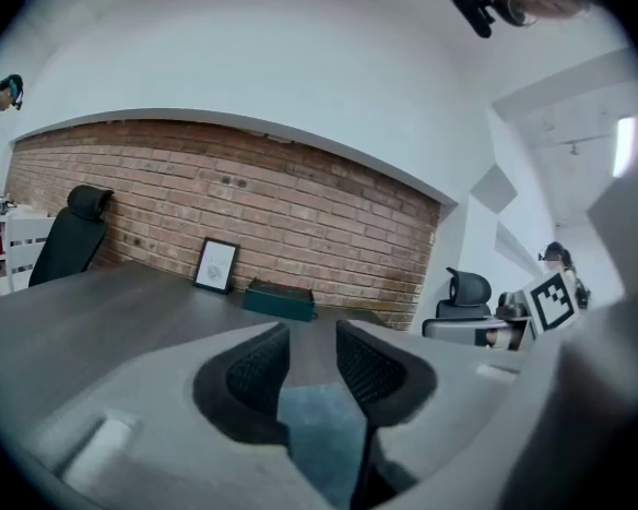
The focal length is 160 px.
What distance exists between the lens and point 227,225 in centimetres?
61.8

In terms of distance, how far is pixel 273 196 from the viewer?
2.118 ft

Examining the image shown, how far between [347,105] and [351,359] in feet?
2.636

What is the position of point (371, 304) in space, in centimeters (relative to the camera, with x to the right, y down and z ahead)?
(27.4, 25.7, 82.8)

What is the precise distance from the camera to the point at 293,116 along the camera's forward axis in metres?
0.485

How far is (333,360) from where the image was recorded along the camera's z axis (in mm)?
395

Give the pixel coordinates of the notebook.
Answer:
(318, 431)

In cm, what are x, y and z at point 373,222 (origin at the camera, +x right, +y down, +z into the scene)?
(26.1, -15.6, 76.6)

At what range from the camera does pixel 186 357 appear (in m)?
0.054

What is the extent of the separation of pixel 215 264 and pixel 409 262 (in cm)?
94.1

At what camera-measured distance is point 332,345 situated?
465 millimetres

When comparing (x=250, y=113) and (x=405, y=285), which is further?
(x=405, y=285)

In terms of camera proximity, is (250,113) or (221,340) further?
(250,113)

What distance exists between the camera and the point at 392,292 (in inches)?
33.49

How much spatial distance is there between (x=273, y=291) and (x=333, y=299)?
31.0 centimetres

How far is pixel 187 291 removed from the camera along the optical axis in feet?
1.644

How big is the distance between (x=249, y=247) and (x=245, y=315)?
0.918 feet

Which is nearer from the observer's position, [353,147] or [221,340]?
[221,340]
